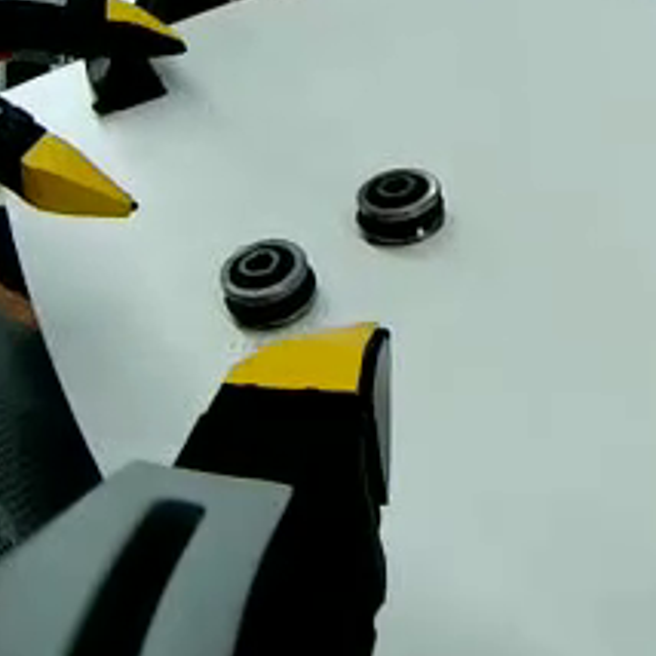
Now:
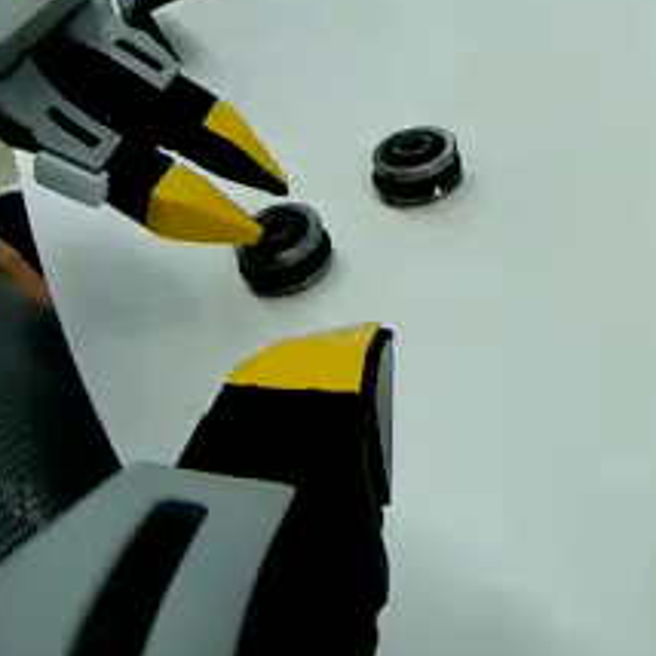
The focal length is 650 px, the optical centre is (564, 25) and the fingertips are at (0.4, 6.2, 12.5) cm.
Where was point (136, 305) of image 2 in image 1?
[121, 328]
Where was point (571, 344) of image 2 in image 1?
[556, 379]
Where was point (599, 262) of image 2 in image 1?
[581, 300]
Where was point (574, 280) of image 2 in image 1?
[557, 318]
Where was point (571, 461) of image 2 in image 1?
[561, 489]
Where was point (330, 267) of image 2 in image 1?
[314, 304]
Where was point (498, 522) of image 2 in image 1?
[491, 548]
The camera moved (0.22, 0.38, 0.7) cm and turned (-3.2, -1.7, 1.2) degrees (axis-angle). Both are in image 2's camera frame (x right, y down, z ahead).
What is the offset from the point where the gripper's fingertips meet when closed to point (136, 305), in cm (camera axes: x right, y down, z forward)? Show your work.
Match in image 1: (121, 328)
Lens distortion: too large to triangulate
Depth ≈ 22.4 cm
Right of the camera ≈ -19.1 cm
Down from the camera ≈ 12.5 cm
From the fingertips = (right, down, depth) − fingertips = (-19.1, 12.5, 22.4) − (0.4, 6.2, 12.5) = (-19.5, 6.3, 9.9) cm
Between the fingers? no
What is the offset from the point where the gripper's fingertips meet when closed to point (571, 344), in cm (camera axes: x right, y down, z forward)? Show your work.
Match in image 1: (556, 379)
Lens distortion: too large to triangulate
Depth ≈ 20.3 cm
Right of the camera ≈ 0.3 cm
Down from the camera ≈ 10.9 cm
From the fingertips = (right, down, depth) − fingertips = (0.3, 10.9, 20.3) − (0.4, 6.2, 12.5) = (-0.1, 4.7, 7.8) cm
Between the fingers? no
